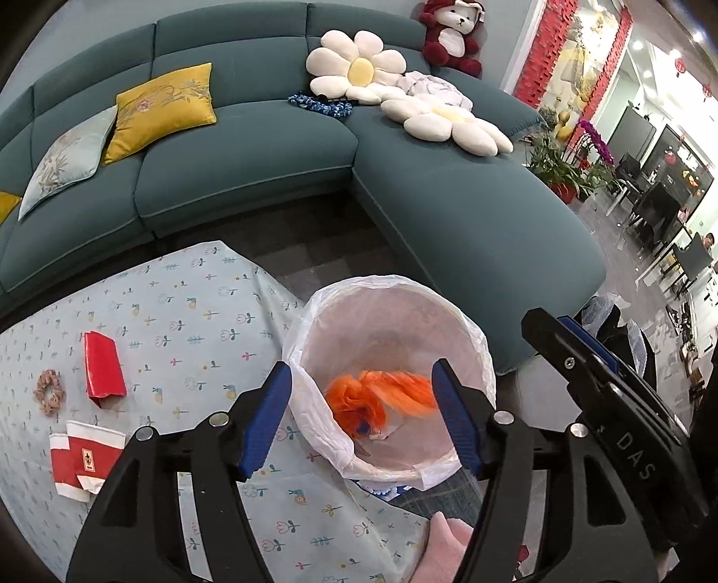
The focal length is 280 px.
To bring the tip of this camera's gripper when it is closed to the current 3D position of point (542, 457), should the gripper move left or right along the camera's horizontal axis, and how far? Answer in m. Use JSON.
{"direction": "right", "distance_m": 0.058}

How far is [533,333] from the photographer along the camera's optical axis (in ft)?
0.393

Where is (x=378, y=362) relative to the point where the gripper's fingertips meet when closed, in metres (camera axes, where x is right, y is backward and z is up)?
(0.034, -0.345, -0.090)

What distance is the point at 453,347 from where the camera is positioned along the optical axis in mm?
378

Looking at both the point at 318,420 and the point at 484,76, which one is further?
the point at 484,76

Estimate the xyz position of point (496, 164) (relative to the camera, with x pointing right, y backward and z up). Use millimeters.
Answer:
(460, -776, 424)

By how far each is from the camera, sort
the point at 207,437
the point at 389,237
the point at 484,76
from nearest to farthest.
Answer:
the point at 207,437 < the point at 389,237 < the point at 484,76

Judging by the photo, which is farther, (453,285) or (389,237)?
(389,237)

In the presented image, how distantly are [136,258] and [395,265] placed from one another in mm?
987

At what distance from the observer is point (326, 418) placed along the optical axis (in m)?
0.245

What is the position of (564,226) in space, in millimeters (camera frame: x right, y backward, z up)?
(652, -688, 206)

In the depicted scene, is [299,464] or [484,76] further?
[484,76]

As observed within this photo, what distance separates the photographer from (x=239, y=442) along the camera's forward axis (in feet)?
0.230

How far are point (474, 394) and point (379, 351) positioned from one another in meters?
0.383

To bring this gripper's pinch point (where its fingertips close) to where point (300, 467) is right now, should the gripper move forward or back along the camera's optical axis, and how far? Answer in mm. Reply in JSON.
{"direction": "forward", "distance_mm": 111}

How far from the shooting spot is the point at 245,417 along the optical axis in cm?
8.1

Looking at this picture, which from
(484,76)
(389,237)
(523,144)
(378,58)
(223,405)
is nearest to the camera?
(223,405)

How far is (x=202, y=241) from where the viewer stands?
92.5 cm

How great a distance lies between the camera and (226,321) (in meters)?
0.321

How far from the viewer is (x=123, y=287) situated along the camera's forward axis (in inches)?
12.34

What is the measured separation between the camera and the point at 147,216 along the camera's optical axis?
584mm

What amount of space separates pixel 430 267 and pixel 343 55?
107.4cm

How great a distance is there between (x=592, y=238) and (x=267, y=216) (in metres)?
1.288

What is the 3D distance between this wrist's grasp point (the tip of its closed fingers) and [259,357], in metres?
0.214

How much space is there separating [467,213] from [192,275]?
0.579 metres

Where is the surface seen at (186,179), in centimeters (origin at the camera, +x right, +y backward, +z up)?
(-46.9, -59.3, 30.2)

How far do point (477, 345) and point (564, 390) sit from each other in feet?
1.491
